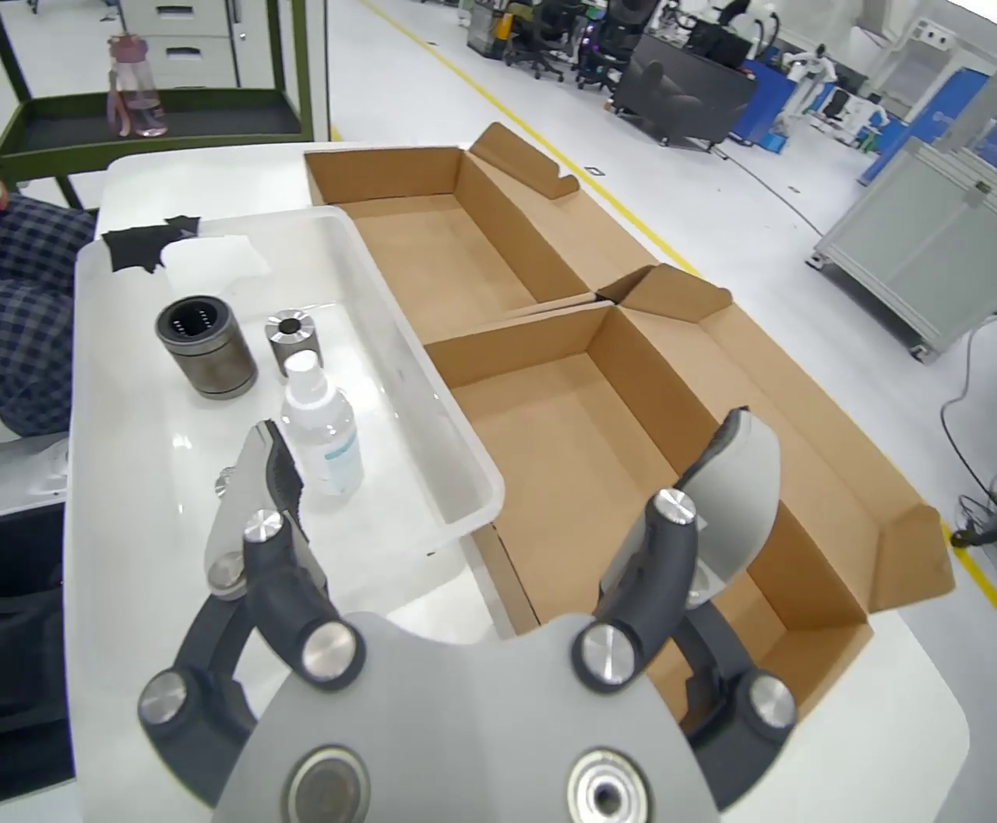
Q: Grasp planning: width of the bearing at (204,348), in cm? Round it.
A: My estimate is 5 centimetres.
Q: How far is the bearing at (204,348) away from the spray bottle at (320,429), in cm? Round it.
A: approx 13 centimetres
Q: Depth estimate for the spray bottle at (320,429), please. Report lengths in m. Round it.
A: It's about 0.21 metres away.
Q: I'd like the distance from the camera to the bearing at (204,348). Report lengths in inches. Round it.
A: 10 inches or so.
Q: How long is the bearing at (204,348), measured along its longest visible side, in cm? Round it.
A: I'd put the bearing at (204,348) at 8 centimetres.
